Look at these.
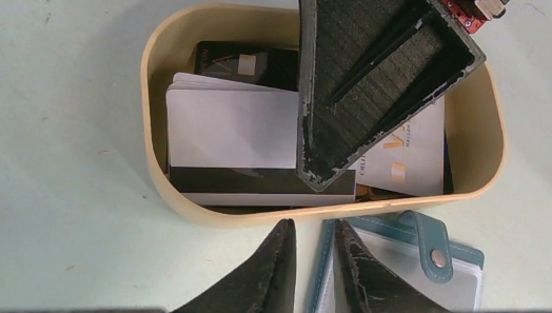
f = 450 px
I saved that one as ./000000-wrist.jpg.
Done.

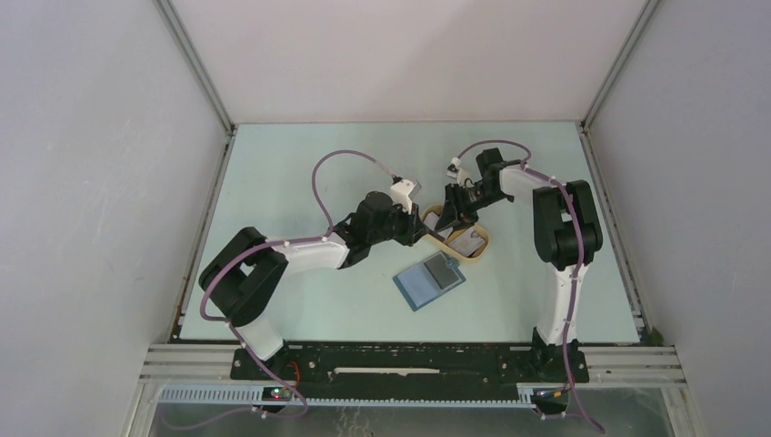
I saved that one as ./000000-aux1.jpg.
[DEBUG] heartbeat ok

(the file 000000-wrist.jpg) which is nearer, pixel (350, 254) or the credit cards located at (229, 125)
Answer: Pixel (350, 254)
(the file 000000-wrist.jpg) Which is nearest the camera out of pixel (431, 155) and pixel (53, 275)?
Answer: Pixel (53, 275)
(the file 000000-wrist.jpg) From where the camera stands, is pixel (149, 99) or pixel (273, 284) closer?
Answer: Pixel (273, 284)
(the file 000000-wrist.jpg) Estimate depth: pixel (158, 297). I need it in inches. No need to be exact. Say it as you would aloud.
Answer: Eight inches
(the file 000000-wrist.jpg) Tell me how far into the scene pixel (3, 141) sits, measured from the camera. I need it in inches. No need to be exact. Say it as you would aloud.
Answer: Eight inches
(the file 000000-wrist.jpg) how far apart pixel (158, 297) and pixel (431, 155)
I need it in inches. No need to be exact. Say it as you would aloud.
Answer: Six inches
